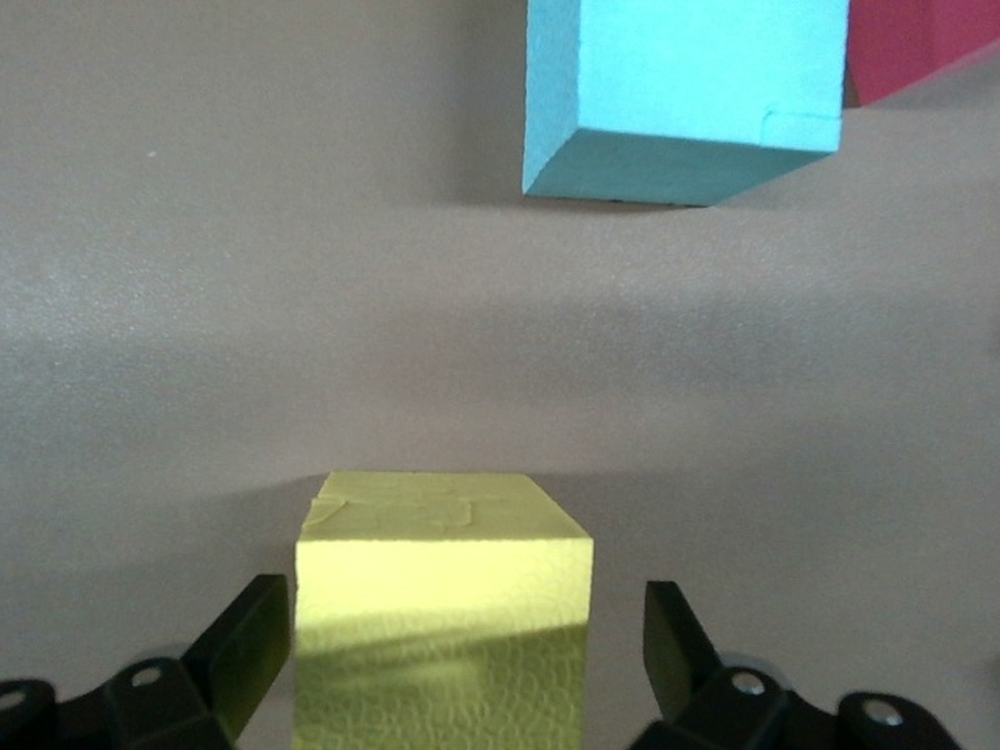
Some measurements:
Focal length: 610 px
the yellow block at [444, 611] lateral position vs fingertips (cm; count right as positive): -0.2
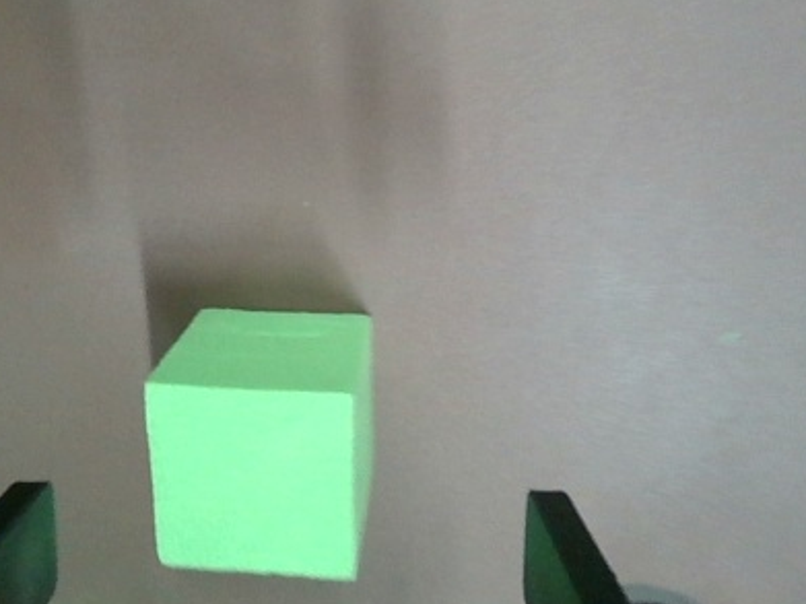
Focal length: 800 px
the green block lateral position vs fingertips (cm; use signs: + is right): -1.2
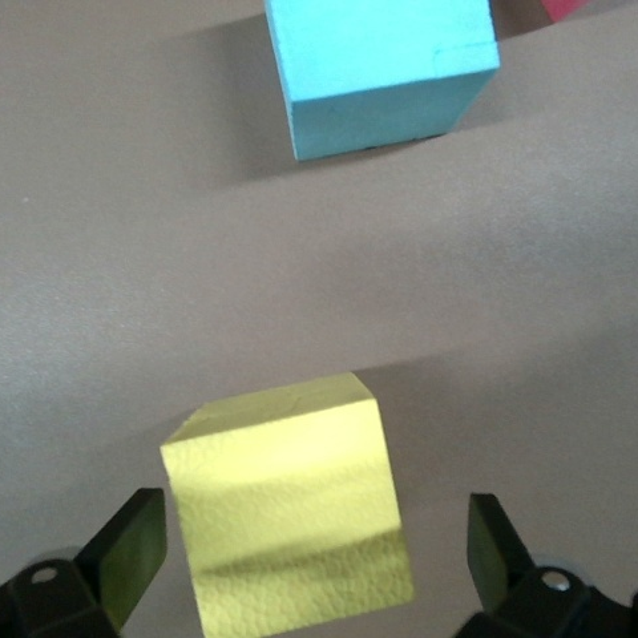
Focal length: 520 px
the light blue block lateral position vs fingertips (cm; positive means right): +1.9
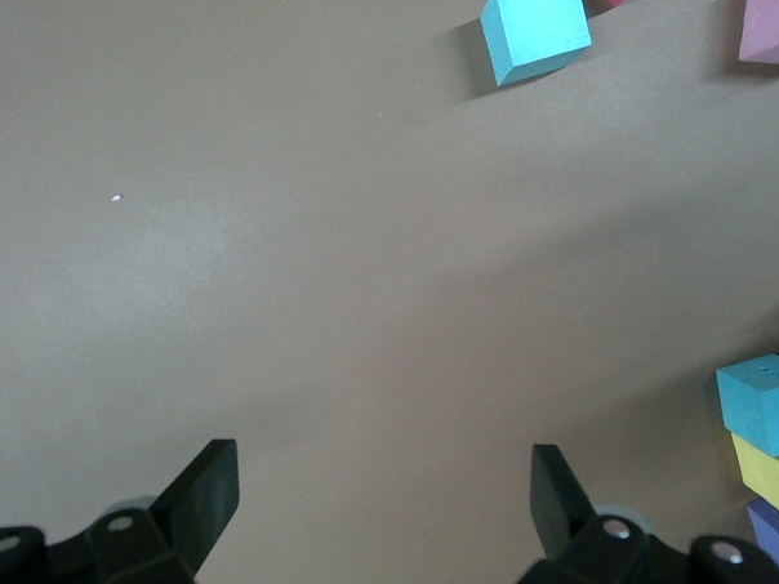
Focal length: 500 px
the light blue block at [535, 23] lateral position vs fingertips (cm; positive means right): +9.7
